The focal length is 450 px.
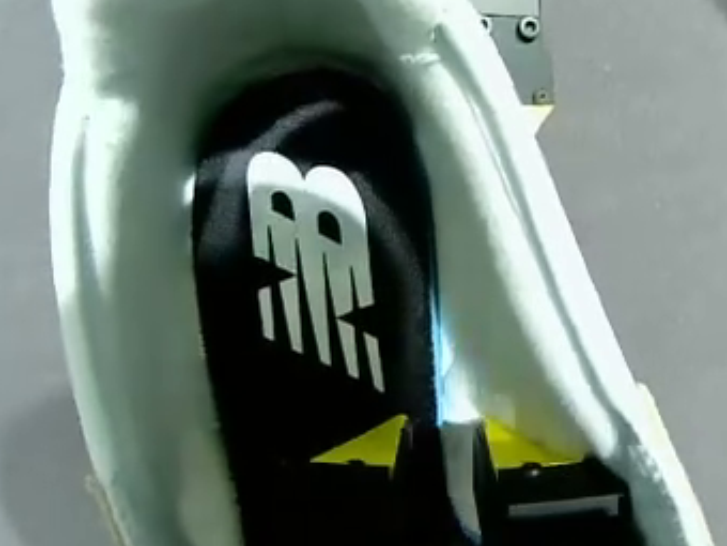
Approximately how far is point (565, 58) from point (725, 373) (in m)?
0.158

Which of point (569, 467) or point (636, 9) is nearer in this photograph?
point (569, 467)

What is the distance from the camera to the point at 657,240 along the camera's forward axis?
0.497 feet

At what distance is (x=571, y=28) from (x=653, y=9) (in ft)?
0.173

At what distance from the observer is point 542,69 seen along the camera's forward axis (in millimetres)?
92

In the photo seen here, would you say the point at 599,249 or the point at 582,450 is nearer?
the point at 582,450

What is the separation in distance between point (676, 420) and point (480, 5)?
0.582ft

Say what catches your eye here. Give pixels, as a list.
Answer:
- black insole (311, 277)

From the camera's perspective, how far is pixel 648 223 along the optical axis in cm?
15.1

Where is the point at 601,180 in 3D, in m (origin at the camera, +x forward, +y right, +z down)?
(0.151, 0.088, -0.035)

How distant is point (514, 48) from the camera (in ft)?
0.299

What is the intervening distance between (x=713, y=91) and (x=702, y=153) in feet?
0.119

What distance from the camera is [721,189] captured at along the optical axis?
0.501 feet

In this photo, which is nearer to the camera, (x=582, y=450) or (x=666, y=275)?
(x=582, y=450)

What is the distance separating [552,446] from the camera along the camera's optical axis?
83mm

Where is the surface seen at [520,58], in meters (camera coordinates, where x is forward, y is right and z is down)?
(0.092, 0.034, -0.050)

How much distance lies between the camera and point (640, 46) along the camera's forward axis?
15.1cm

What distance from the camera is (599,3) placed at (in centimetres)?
15.0
